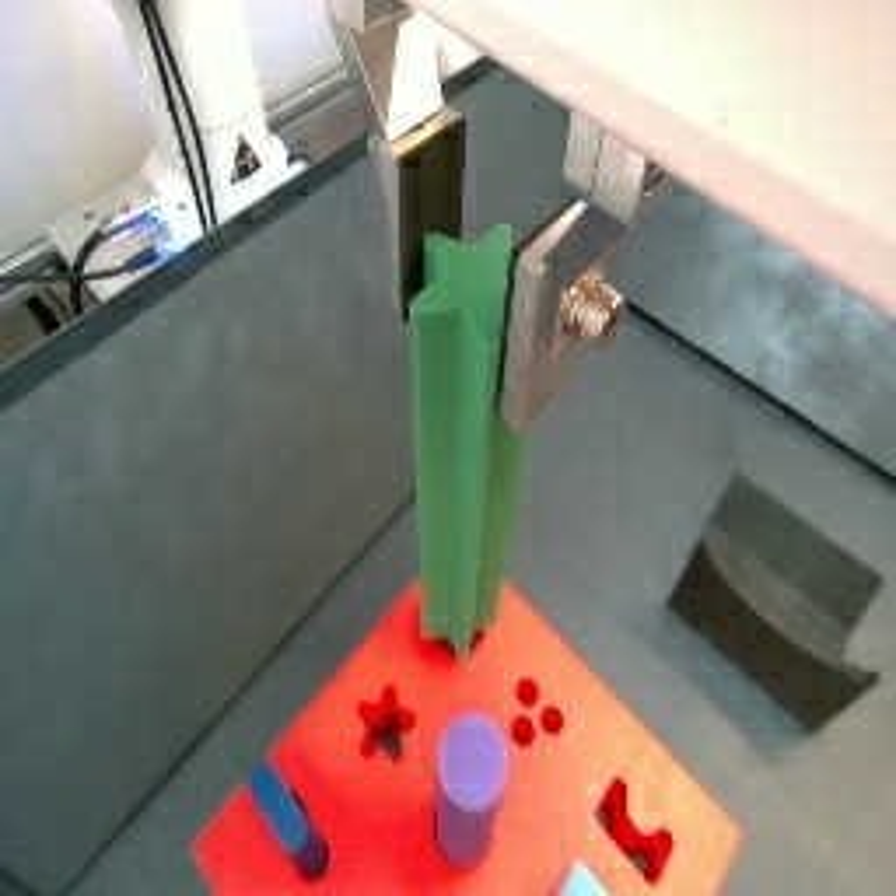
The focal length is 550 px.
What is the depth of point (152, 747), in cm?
37.5
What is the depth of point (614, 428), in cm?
54.0
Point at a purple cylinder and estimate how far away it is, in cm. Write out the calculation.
Location: (470, 747)
Edge pixels: (439, 791), (502, 791)
Span in pixels = 502 - 439 = 63 px
Physical span ≈ 2.8 cm
Depth = focal length * physical span / span in pixels = 550 * 2.8 / 63 = 24.4 cm
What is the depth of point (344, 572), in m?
0.458
